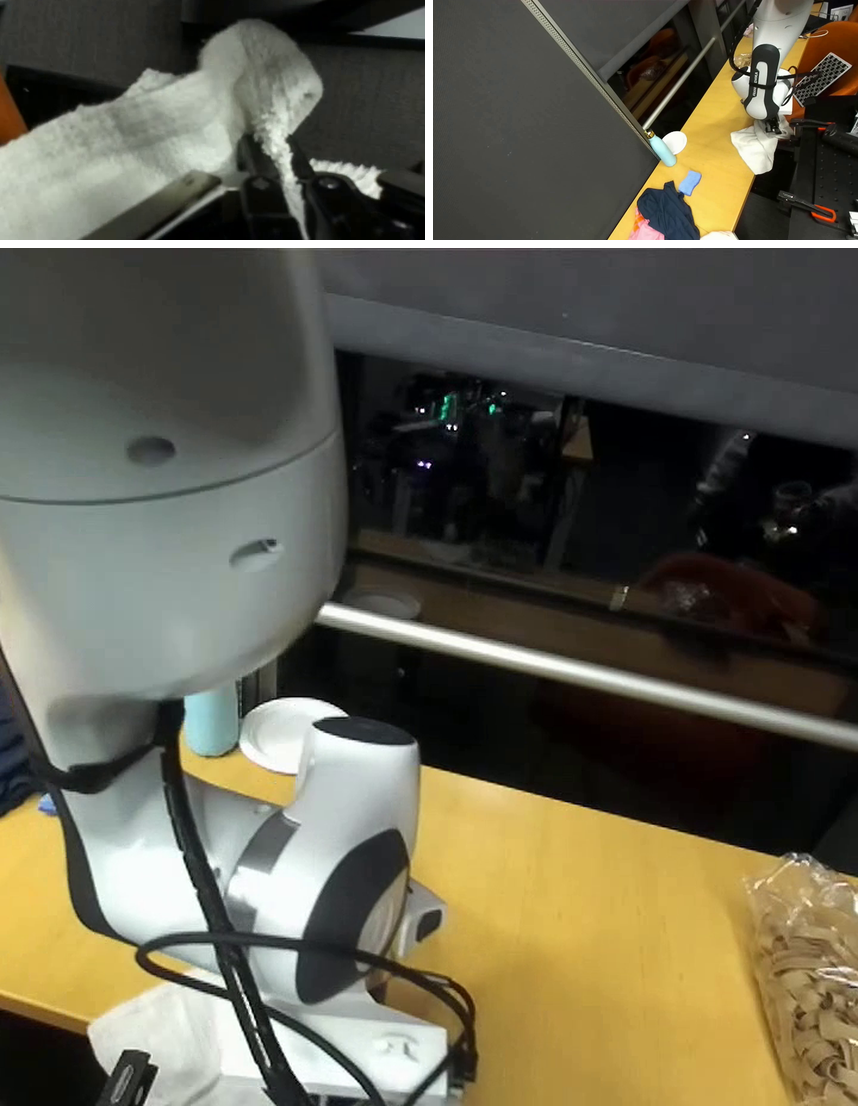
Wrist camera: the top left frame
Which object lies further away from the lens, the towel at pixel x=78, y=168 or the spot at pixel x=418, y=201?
The towel at pixel x=78, y=168
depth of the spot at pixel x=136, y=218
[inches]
4.2 inches
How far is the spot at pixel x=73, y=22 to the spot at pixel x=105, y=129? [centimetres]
85.8 centimetres
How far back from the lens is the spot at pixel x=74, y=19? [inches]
37.2 inches
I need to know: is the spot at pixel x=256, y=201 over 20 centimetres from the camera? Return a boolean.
False
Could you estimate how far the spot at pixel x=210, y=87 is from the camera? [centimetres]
16.2 centimetres
